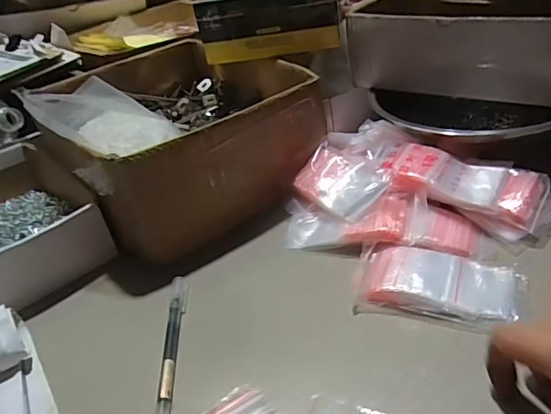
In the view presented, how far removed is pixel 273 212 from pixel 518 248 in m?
0.250

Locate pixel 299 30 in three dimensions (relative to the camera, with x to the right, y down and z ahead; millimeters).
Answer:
(31, -219, 595)

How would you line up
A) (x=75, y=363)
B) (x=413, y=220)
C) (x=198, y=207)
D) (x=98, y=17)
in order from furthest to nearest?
(x=98, y=17) > (x=198, y=207) > (x=413, y=220) > (x=75, y=363)

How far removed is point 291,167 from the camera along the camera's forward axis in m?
0.521

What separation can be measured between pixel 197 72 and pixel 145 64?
78mm

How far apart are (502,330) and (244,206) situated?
29.4 cm

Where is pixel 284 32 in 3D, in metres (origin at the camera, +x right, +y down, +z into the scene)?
(0.011, -0.215, 0.590)

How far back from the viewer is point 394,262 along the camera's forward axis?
15.81 inches

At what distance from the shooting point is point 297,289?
42.4 cm

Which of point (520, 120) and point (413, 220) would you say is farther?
point (520, 120)

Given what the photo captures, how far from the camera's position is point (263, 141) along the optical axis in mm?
490

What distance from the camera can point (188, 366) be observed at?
37.5 centimetres

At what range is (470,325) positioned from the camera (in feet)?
1.149

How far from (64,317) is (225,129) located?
8.87 inches

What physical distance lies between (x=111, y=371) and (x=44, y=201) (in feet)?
1.016

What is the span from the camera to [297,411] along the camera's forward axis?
318 mm

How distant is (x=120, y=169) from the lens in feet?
1.384

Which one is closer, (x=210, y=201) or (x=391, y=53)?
(x=210, y=201)

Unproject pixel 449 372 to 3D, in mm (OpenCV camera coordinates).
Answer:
(120, 114, 322)

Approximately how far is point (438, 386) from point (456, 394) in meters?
0.013

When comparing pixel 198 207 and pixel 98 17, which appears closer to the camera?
pixel 198 207

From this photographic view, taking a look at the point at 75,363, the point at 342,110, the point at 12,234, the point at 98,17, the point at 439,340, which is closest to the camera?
the point at 439,340

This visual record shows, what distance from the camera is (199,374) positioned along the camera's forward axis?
0.369m
